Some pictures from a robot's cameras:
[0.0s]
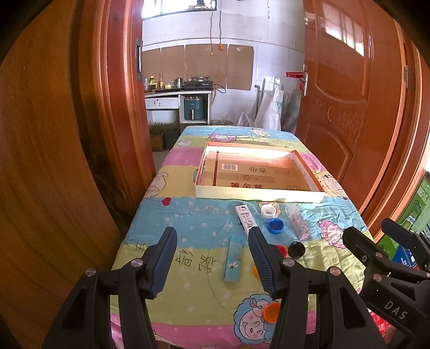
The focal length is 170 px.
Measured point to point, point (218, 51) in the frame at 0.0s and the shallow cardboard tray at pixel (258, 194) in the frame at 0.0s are 85.6in apart.
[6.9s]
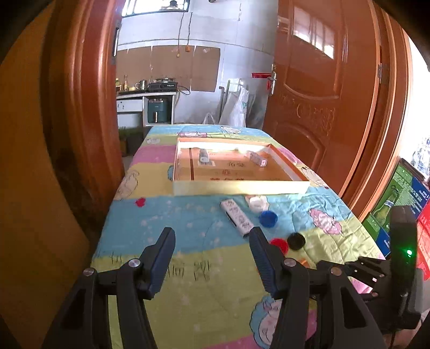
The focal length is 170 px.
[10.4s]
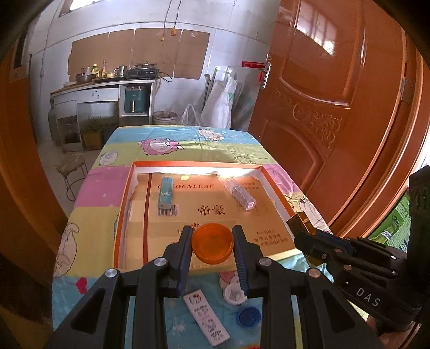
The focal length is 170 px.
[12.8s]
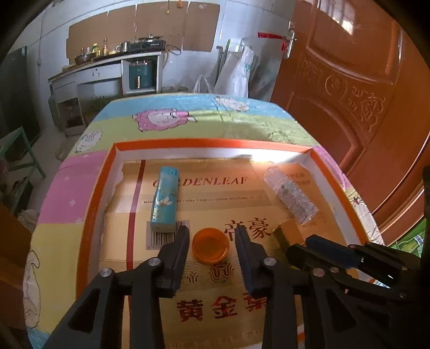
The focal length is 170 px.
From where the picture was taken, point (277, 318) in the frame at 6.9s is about 5.3in away.
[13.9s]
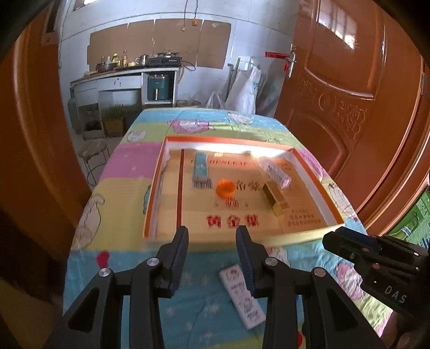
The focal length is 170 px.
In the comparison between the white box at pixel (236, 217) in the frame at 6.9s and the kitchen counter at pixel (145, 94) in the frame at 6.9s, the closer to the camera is the white box.
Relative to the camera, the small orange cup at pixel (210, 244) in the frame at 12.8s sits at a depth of 5.1in.
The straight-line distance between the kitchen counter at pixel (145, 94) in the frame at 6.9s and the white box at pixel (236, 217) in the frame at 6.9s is 65.5in.
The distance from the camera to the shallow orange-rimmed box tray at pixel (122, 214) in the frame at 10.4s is 8.6in.
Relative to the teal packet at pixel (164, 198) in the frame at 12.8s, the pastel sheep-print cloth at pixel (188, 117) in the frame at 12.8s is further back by 6.2in.
